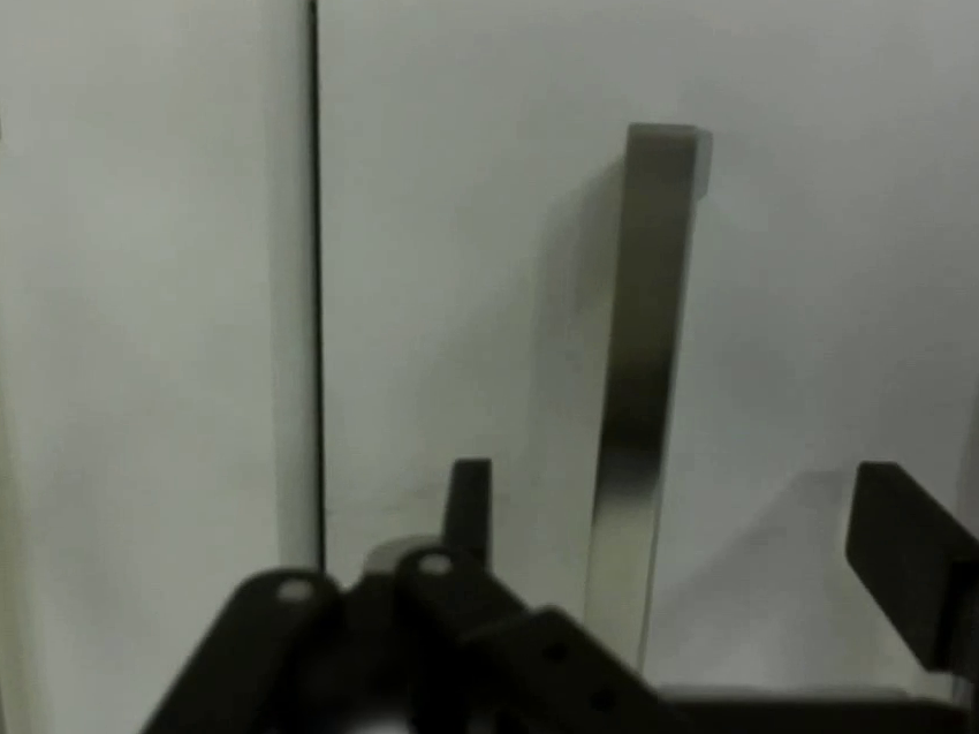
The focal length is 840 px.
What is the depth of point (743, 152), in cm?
17.6
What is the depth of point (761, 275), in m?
0.18
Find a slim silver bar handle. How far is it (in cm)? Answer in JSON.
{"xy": [666, 160], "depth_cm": 15.0}
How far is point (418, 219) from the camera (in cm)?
19.9
